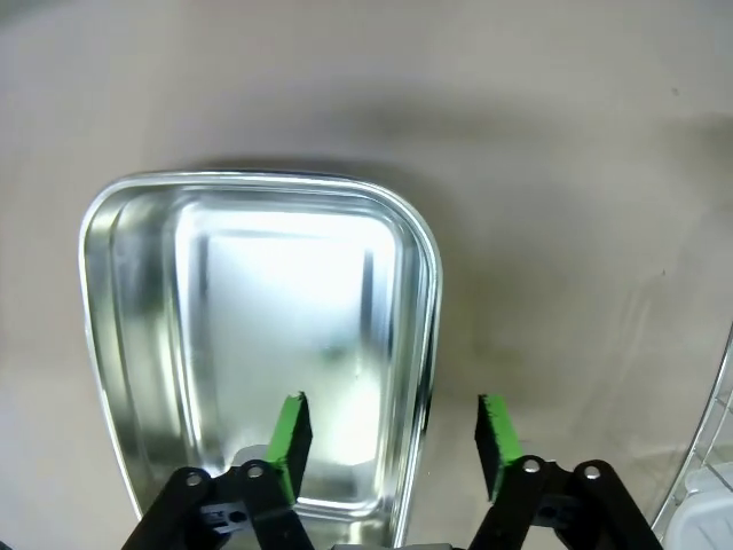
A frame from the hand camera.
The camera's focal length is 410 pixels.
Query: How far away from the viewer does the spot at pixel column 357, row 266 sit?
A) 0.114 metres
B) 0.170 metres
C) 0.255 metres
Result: B
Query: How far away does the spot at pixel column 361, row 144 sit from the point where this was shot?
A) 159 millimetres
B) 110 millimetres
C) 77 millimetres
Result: A
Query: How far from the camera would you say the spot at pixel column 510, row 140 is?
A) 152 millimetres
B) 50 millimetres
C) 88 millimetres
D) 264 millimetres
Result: A
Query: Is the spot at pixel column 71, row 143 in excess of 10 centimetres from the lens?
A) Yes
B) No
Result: A
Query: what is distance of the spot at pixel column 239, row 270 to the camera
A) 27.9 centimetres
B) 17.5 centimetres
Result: B
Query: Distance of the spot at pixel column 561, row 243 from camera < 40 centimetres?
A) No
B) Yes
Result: B
